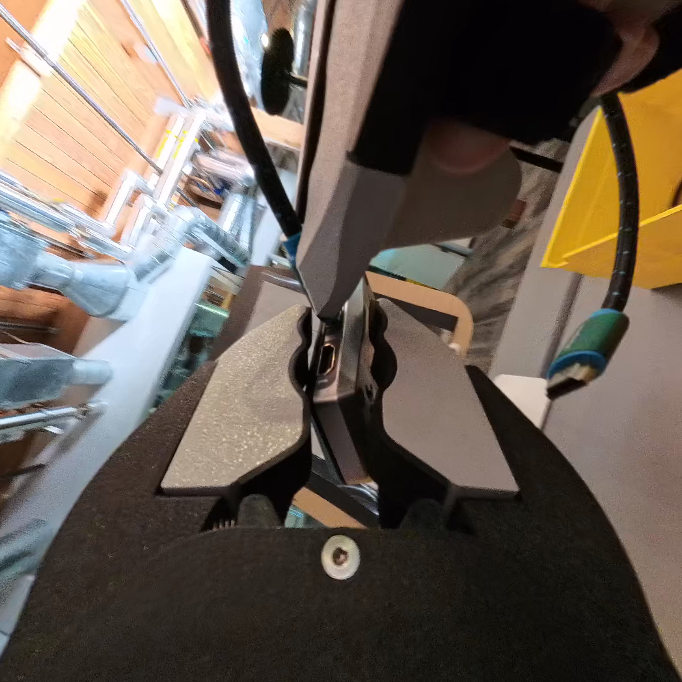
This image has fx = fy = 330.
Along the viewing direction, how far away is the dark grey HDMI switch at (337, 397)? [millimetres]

91

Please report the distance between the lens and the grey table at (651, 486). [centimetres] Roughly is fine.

26

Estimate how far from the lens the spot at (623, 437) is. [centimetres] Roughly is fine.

29

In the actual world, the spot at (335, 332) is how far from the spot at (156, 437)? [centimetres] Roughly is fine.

6

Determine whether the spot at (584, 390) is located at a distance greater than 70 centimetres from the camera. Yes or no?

no

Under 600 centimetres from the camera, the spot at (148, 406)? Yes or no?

yes

